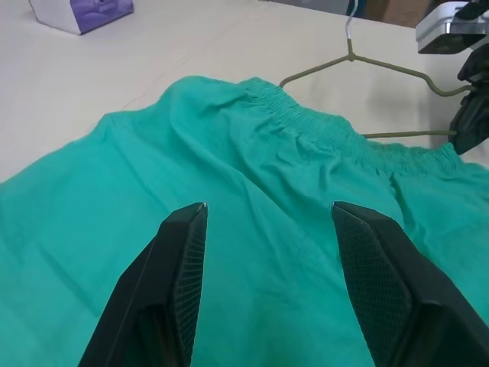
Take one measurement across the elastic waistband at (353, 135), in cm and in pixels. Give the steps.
Actual size: about 16.9 cm
Opposite edges: (266, 106), (453, 170)
Size in the image = sqrt((453 - 266)^2 + (170 - 106)^2) = 198 px
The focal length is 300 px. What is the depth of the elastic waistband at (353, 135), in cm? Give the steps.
Depth = focal length * actual size / size in the image = 300 * 16.9 / 198 = 25.6 cm
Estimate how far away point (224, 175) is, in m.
0.231
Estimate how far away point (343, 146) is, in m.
0.254
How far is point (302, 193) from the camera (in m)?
0.215
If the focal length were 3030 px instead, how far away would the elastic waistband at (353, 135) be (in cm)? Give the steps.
Depth = focal length * actual size / size in the image = 3030 * 16.9 / 198 = 258.6 cm
